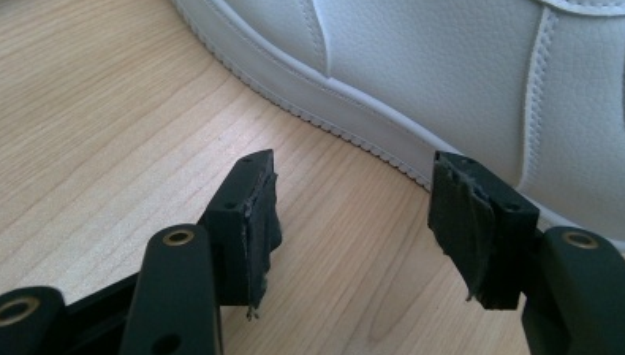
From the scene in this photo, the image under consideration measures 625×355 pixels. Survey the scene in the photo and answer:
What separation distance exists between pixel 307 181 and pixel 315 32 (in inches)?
2.34

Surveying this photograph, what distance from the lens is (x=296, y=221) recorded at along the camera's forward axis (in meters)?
0.140

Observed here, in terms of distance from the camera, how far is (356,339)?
13.1cm

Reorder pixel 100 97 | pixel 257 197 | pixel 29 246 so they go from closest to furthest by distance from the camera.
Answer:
1. pixel 257 197
2. pixel 29 246
3. pixel 100 97

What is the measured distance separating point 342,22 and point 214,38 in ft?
0.201

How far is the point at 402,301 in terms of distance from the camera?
0.459 ft

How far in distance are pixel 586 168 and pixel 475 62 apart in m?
0.047

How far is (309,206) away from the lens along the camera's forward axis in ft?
0.471

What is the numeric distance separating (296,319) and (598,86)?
0.120m

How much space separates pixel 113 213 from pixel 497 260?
0.405 feet

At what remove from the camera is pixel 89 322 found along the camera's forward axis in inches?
2.47

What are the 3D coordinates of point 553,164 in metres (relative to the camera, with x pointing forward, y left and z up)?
(0.108, -0.077, 0.004)

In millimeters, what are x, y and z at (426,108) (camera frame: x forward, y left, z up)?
(121, -41, 25)

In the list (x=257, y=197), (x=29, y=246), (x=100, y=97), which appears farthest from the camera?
(x=100, y=97)

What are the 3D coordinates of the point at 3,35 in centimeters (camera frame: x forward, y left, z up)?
(13.6, 12.2, 5.6)

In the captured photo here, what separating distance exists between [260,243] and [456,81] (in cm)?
8.1

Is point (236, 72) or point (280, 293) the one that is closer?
point (280, 293)

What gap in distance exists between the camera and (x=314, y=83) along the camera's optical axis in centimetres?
13.4

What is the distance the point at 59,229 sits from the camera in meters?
0.119

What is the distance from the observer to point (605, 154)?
9.9cm

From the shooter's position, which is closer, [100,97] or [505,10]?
[505,10]

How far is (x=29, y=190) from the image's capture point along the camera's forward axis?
0.120 m

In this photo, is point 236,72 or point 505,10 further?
point 236,72
